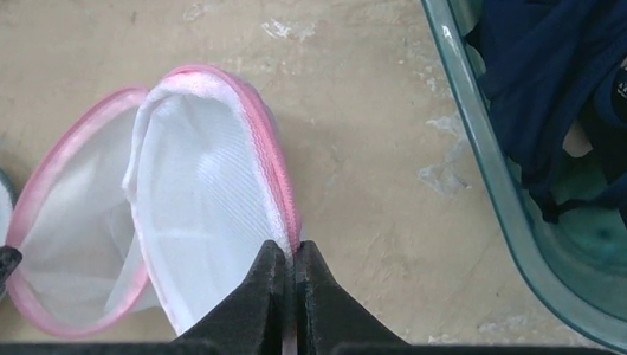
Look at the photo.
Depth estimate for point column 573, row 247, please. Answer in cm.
29.9 centimetres.
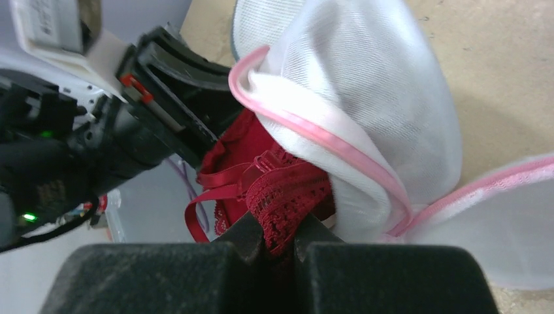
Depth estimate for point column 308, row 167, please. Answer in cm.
10.5 centimetres.
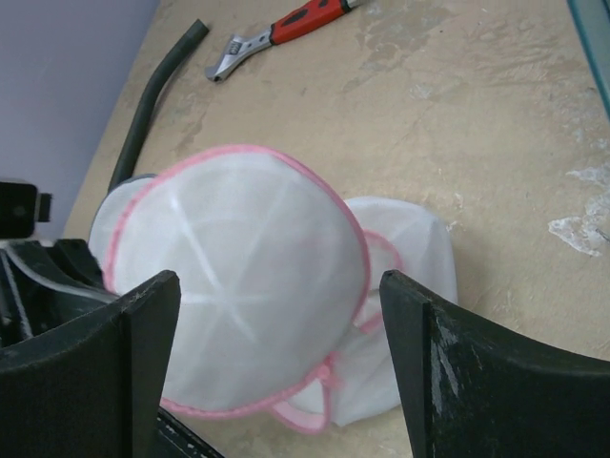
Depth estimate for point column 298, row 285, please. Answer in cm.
21.6 centimetres.
